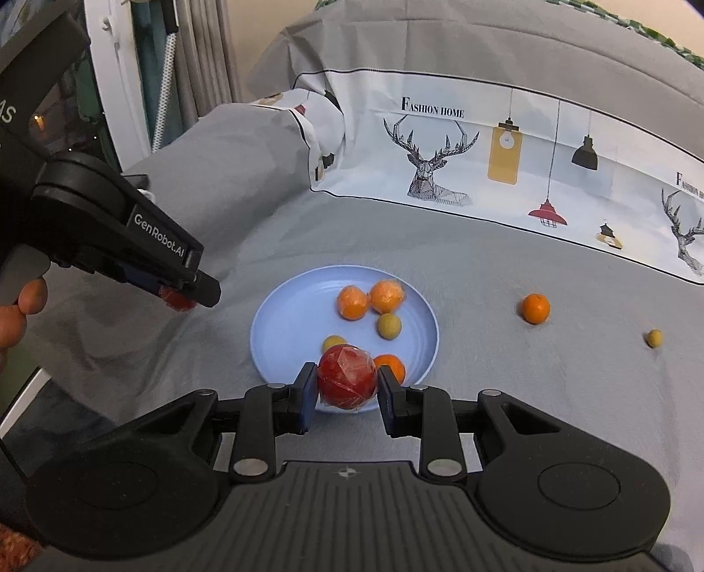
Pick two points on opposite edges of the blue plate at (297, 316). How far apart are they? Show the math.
True size ≈ 20.1 cm
Opposite edges: (252, 323), (438, 326)
Size in pixels = √((438 - 252)² + (326 - 323)²) = 186 px
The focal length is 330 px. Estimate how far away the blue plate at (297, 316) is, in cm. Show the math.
Depth = focal length · true size / size in pixels = 330 · 20.1 / 186 = 35.7 cm
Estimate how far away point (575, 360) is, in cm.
31.6
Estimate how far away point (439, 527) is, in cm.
4.1
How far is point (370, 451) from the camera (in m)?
0.269
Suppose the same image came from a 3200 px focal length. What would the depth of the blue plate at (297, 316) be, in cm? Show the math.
Depth = focal length · true size / size in pixels = 3200 · 20.1 / 186 = 345.8 cm
